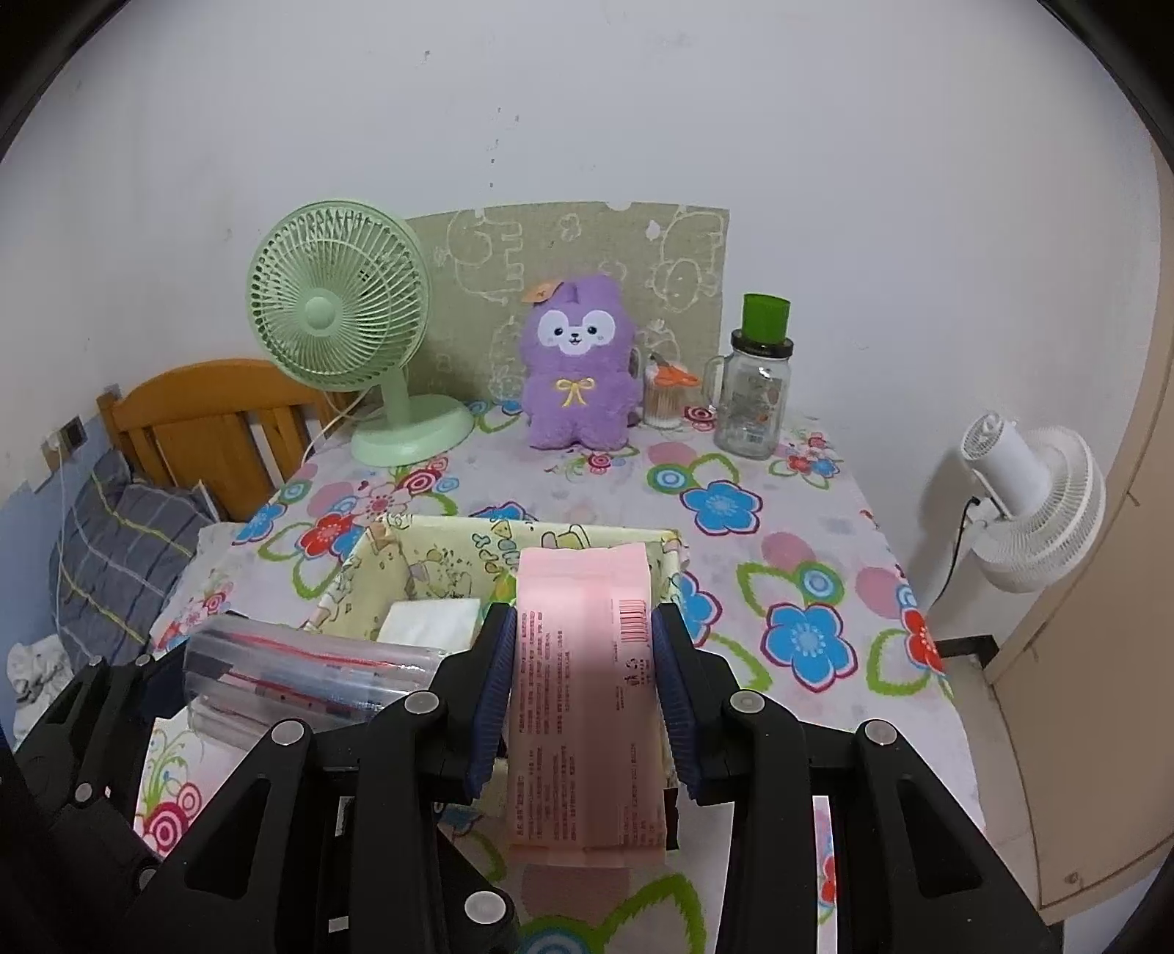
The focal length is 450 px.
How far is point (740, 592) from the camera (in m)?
0.346
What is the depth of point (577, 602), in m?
0.122
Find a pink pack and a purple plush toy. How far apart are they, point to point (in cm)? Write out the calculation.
Pink pack: pixel (585, 713), depth ~ 10.4 cm
Purple plush toy: pixel (580, 392), depth ~ 49.7 cm
Gap across the image ~ 17.6 cm
Depth gap = 49.7 - 10.4 = 39.3 cm
Distance = sqrt(gap across the image**2 + depth gap**2) = sqrt(17.6**2 + 39.3**2) = 43.1 cm
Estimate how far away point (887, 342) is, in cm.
52.5
